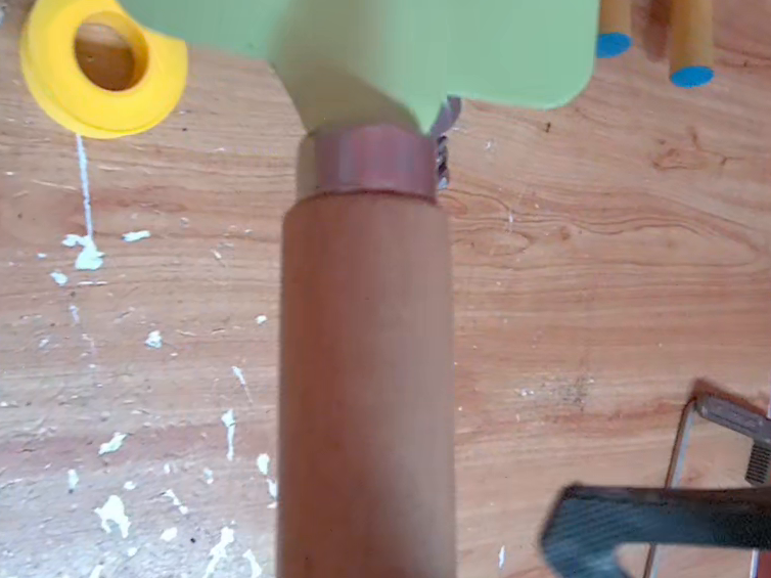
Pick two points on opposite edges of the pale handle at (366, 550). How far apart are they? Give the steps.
Actual size: about 2.1 cm
Opposite edges: (279, 550), (455, 551)
Size in the image = sqrt((455 - 279)^2 + (551 - 550)^2) = 176 px
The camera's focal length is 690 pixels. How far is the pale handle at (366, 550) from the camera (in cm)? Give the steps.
Distance = focal length * actual size / size in the image = 690 * 2.1 / 176 = 8.2 cm
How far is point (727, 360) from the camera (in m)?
0.537
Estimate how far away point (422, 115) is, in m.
0.094
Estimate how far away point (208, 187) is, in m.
0.308
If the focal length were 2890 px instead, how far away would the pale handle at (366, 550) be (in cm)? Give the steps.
Distance = focal length * actual size / size in the image = 2890 * 2.1 / 176 = 34.5 cm
